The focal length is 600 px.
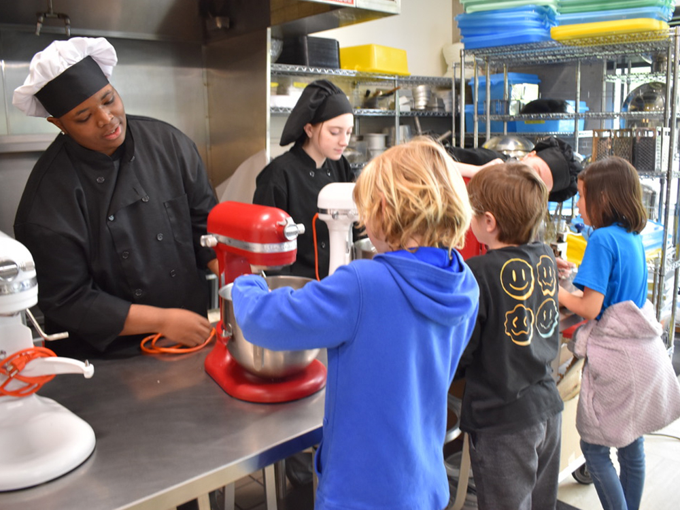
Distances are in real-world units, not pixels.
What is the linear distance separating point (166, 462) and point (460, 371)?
79 cm

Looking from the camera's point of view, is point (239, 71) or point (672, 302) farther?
point (672, 302)

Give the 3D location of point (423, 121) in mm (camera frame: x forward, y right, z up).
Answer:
(4794, 663, 1063)

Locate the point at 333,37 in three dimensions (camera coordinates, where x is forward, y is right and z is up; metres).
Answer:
(4.27, -0.04, 1.53)

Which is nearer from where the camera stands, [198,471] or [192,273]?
[198,471]

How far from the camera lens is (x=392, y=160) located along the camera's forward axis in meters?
1.10

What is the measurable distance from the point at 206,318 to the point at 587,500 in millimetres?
1806

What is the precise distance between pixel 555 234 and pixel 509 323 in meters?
1.18

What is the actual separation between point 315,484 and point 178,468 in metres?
0.36

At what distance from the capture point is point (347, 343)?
1.06 m

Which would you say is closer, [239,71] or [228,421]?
[228,421]

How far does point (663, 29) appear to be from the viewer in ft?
10.9

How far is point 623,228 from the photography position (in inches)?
78.4

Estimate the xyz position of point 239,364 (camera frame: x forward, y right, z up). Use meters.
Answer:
(1.37, -0.23, -0.25)

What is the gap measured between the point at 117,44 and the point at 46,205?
148cm

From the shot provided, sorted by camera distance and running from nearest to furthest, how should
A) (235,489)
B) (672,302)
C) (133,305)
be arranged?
(133,305) < (235,489) < (672,302)

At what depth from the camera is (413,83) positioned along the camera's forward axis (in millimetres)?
4457

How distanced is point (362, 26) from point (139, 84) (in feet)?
7.07

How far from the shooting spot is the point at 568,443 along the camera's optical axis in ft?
7.61

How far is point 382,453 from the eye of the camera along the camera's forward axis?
1.06 m

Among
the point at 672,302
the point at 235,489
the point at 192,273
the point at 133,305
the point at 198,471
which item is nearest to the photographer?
the point at 198,471

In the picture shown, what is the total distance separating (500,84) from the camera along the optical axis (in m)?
4.54

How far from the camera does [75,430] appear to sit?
110 cm
